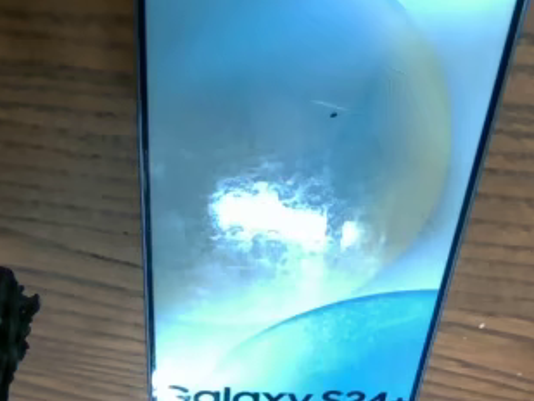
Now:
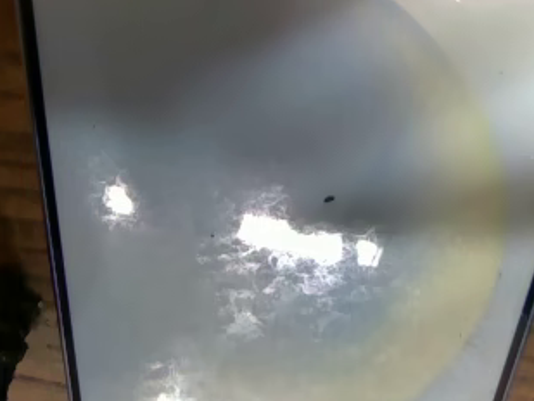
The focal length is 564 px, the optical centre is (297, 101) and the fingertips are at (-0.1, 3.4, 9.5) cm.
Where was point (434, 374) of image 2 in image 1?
[404, 246]
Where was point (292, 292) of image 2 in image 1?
[306, 183]
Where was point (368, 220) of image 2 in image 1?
[360, 131]
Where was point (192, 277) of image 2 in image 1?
[237, 173]
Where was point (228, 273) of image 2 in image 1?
[263, 170]
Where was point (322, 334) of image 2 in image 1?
[326, 215]
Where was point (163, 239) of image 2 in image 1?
[218, 145]
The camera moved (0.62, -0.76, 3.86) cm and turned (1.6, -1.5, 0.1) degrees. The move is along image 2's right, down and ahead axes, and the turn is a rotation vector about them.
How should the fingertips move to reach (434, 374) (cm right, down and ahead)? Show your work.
Same point in image 1: (404, 246)
Lens distortion: small
With the camera's turn undone = (404, 246) rotated by (-1.6, 1.5, -0.1) degrees = (421, 264)
Shift in y = 264 − 374 = -110 px
Pixels from centre = 264 − 101 = 163 px
Depth = (focal length × move down − pixels from centre × move ahead) / shift = (564 × (-0.76) − 163 × 3.86) / (-110) = (-428.64 − 629.18) / (-110) = -1057.82 / (-110) = 9.6 cm
Right of the camera = (x − centre x) × depth / focal length = (434 − 297) × 9.6 / 564 = 2.3 cm
Down from the camera = (y − centre y) × depth / focal length = (374 − 101) × 9.6 / 564 = 4.6 cm
From the fingertips = (right, down, depth) − fingertips = (2.3, 4.6, 9.6) − (-0.1, 3.4, 9.5) = (2.4, 1.2, 0.1) cm
Is that point where the fingertips would close? maybe
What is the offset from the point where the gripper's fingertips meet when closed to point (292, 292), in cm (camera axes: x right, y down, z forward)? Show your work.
Same point in image 1: (306, 183)
Lens distortion: small
With the camera's turn undone = (306, 183) rotated by (-1.6, 1.5, -0.1) degrees = (321, 199)
Shift in y = 199 − 292 = -93 px
Pixels from centre = 199 − 101 = 98 px
Depth = (focal length × move down − pixels from centre × move ahead) / shift = (564 × (-0.76) − 98 × 3.86) / (-93) = (-428.64 − 378.28) / (-93) = -806.92 / (-93) = 8.7 cm
Right of the camera = (x − centre x) × depth / focal length = (292 − 297) × 8.7 / 564 = -0.1 cm
Down from the camera = (y − centre y) × depth / focal length = (292 − 101) × 8.7 / 564 = 2.9 cm
From the fingertips = (right, down, depth) − fingertips = (-0.1, 2.9, 8.7) − (-0.1, 3.4, 9.5) = (0.0, -0.5, -0.8) cm
Is that point where the fingertips would close? yes
